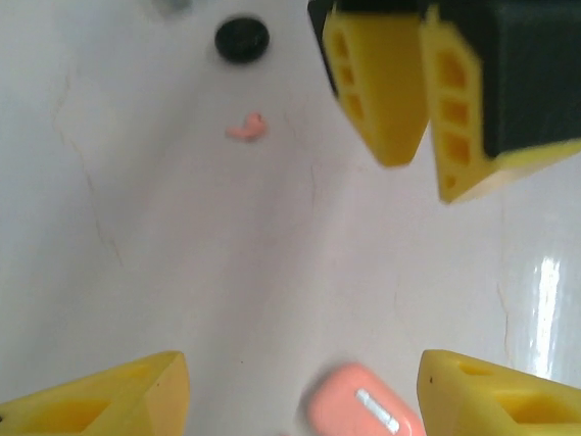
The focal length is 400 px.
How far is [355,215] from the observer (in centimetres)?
28.2

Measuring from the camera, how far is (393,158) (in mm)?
159

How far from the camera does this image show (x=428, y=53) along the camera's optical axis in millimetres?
104

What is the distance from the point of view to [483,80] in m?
0.093

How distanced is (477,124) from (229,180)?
22.7 cm

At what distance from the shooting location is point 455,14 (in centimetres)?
9.0

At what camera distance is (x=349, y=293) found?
0.258 meters

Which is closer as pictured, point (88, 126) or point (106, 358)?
point (106, 358)

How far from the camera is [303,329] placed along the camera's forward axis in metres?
0.252

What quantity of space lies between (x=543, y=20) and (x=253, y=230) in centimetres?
22.5

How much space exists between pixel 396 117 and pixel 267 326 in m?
0.159

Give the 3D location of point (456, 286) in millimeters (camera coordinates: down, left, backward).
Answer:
(43, -106, -252)

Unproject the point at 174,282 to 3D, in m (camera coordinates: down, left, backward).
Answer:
(0.044, 0.080, -0.276)

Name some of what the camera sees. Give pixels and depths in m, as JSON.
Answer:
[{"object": "charging case", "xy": [366, 419], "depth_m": 0.207}, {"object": "table", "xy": [173, 263], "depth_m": 0.283}]

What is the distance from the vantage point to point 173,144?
13.01 inches

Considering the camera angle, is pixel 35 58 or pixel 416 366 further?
pixel 35 58

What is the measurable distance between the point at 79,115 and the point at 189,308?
0.701ft

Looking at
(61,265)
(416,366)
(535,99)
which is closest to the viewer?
(535,99)
